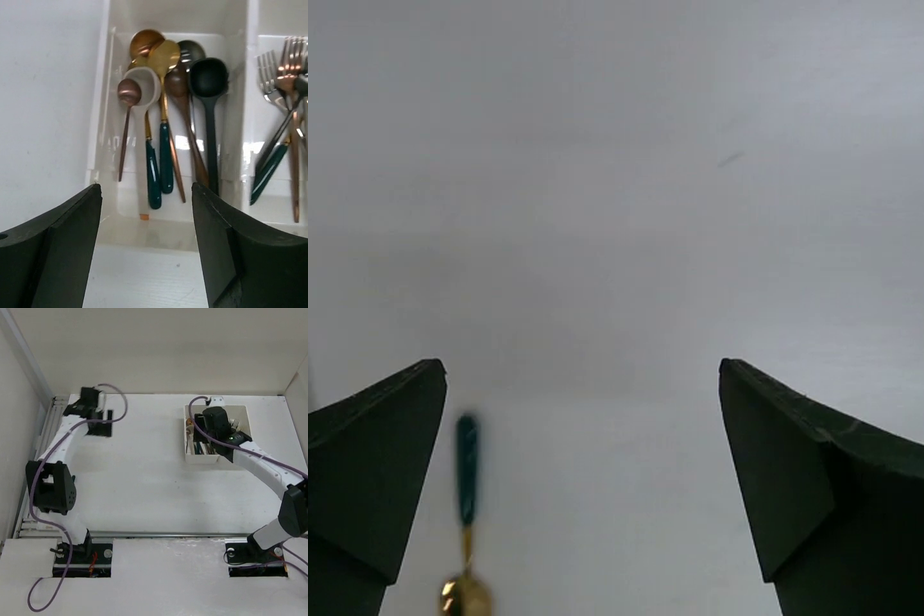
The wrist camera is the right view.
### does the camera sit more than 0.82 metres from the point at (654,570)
no

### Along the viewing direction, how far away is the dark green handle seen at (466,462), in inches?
12.8 inches

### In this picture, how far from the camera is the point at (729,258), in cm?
26.8 centimetres

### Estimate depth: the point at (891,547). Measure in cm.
6.4 centimetres

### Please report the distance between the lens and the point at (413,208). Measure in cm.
27.6 centimetres

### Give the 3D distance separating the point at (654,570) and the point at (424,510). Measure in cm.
16.4 centimetres

